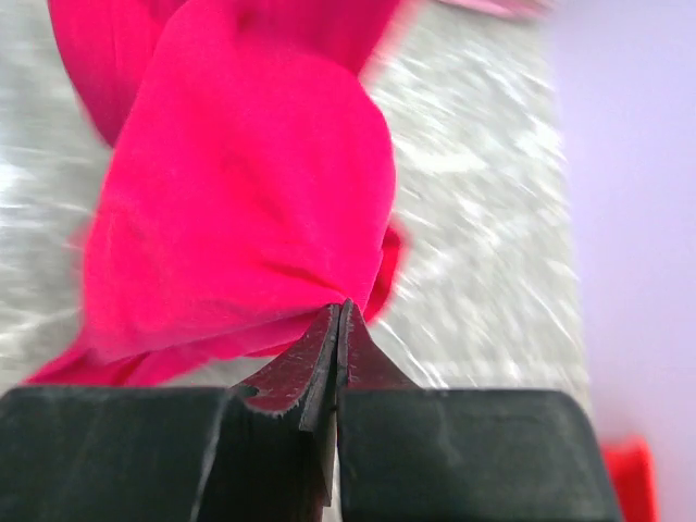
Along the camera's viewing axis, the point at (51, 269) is 30.9 cm out.
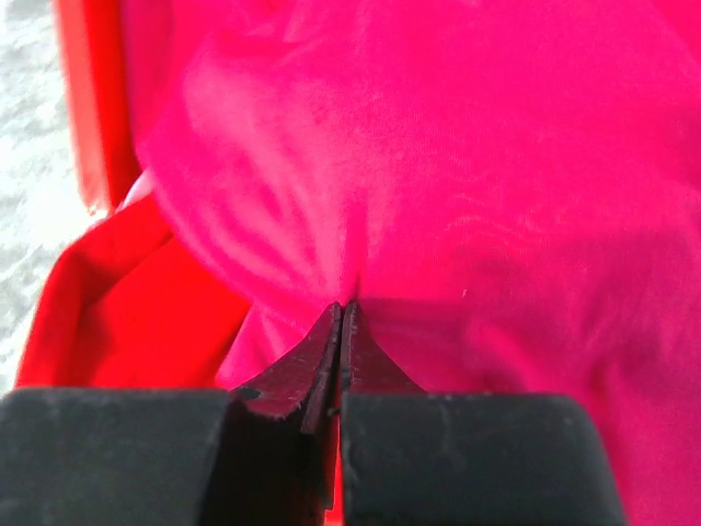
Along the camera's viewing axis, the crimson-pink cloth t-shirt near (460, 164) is 15.3 cm out.
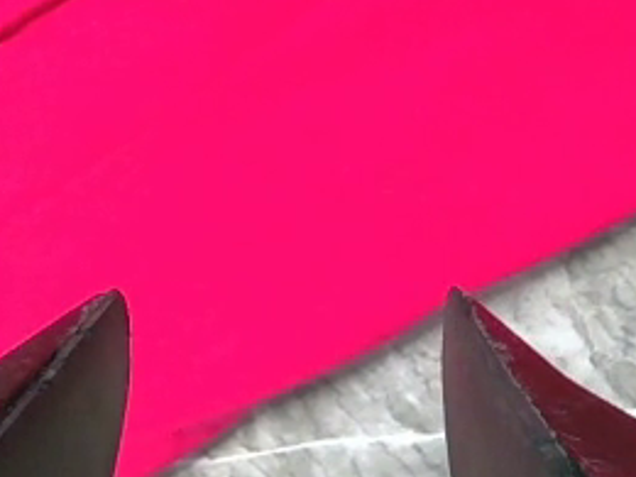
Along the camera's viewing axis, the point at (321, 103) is 28.2 cm out.
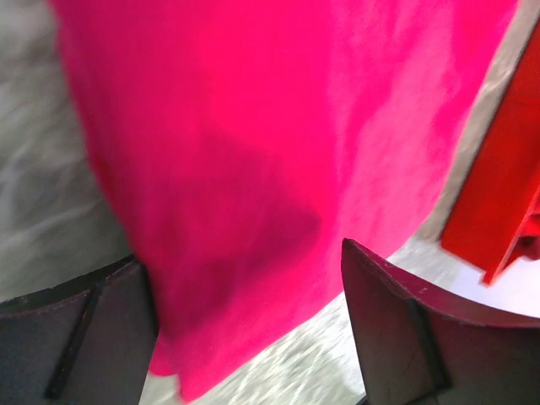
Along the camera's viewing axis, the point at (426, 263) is 45.8 cm out.
